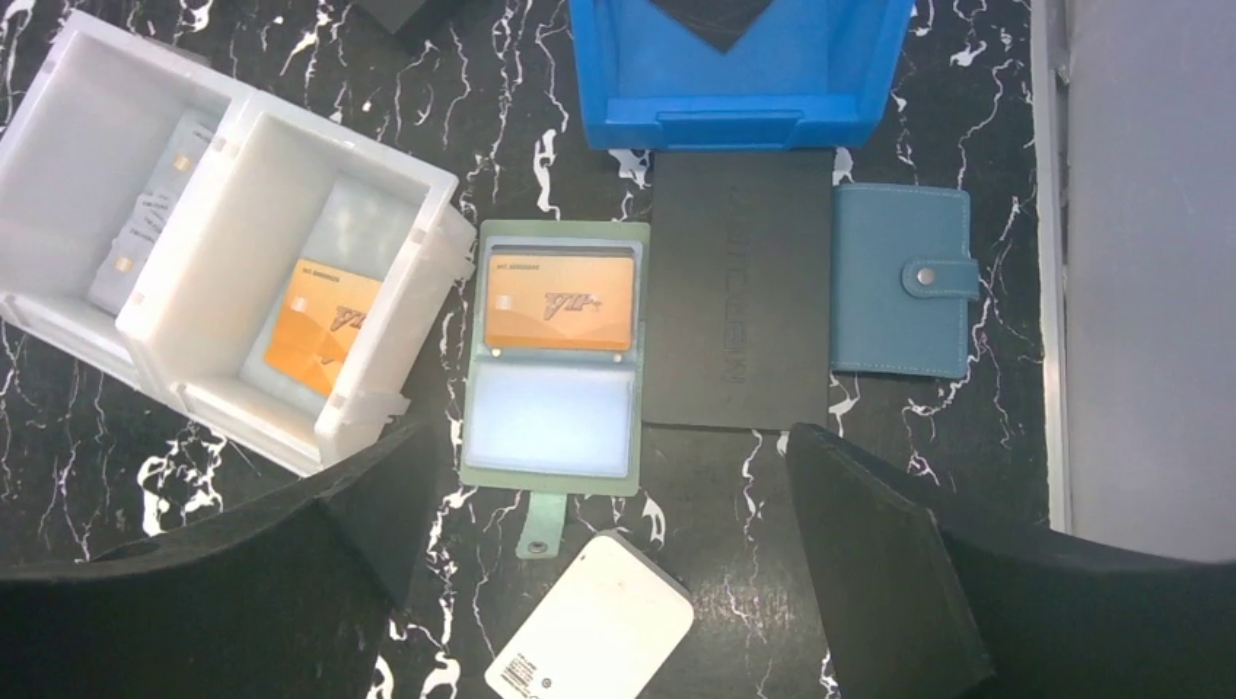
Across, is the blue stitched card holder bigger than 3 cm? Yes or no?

Yes

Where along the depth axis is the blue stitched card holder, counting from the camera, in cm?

Approx. 34.2 cm

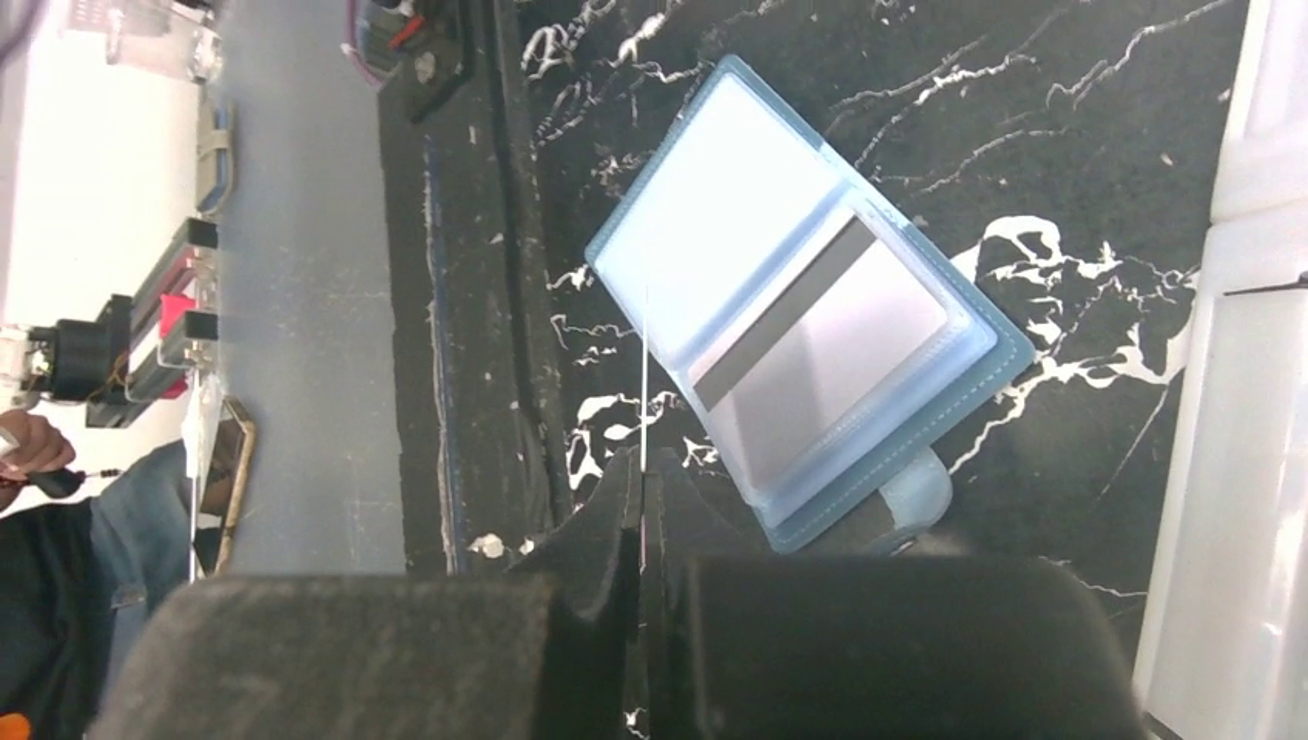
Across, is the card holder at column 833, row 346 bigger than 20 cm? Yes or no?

No

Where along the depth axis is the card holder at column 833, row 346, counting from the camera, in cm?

Approx. 21.6 cm

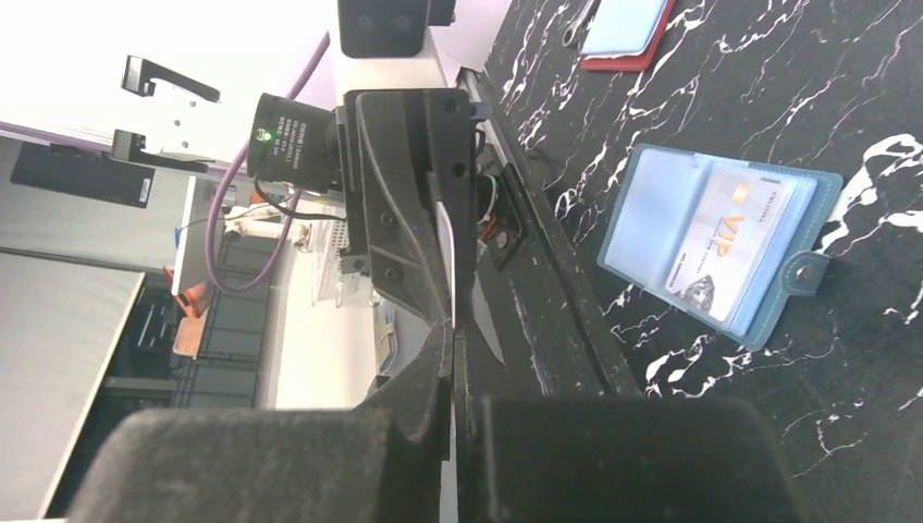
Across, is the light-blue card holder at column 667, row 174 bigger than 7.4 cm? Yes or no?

Yes

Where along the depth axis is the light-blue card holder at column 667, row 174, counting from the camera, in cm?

Approx. 34.2 cm

